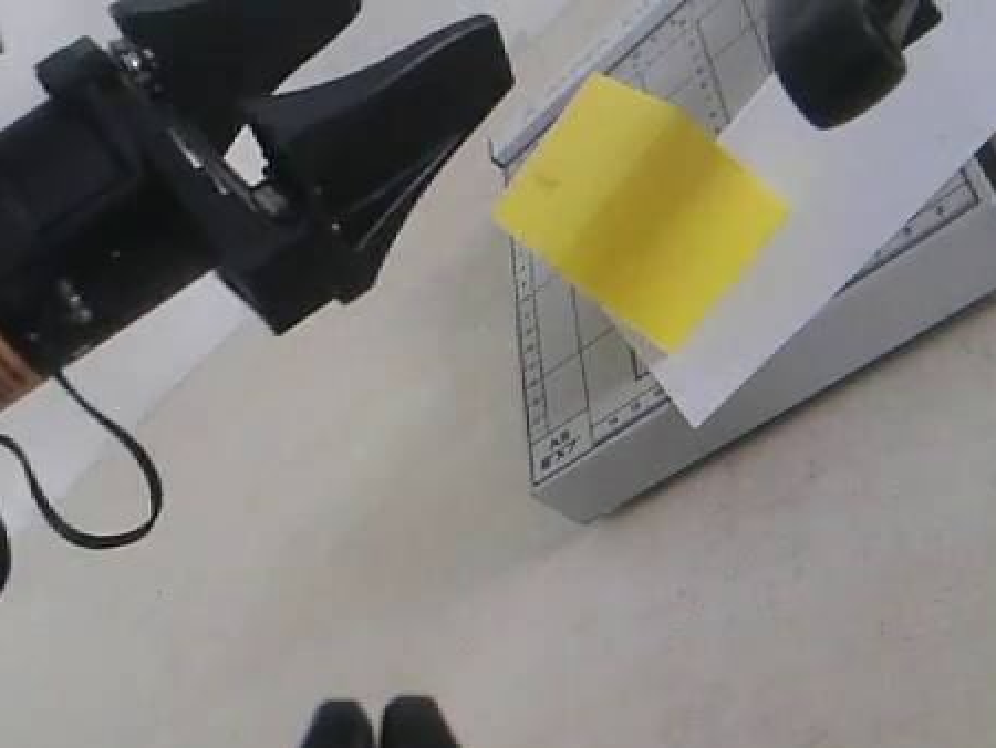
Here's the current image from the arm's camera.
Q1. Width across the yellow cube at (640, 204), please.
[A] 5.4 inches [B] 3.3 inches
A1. B

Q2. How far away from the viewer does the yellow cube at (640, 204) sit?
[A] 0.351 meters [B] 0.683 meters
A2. A

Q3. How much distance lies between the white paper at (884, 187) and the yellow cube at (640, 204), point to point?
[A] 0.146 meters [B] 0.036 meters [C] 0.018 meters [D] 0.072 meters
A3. D

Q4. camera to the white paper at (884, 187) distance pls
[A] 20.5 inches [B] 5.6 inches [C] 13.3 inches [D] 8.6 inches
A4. C

